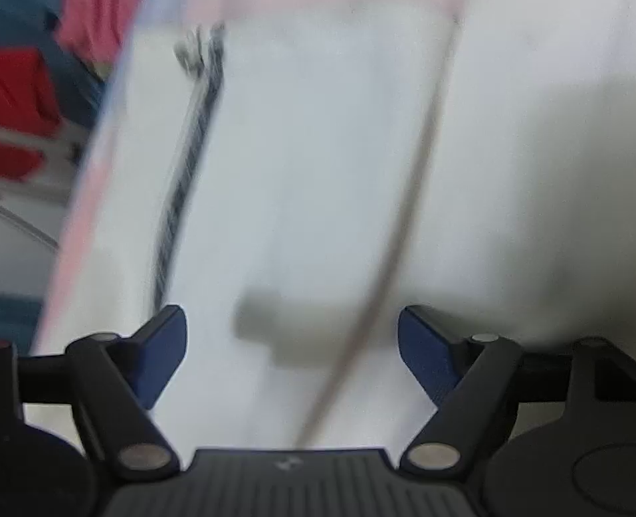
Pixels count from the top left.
Question: Where along the depth axis is the spot at pixel (33, 214), counting from the camera? Use a full sentence.
Answer: From the lens, the spot at pixel (33, 214) is about 145.4cm away.

Question: Where along the depth axis is the spot at pixel (104, 30), counting from the camera? Use a full sentence.
Answer: From the lens, the spot at pixel (104, 30) is about 104.4cm away.

Question: Where along the depth axis is the spot at pixel (19, 22), counting from the camera? Use a full sentence.
Answer: From the lens, the spot at pixel (19, 22) is about 108.5cm away.

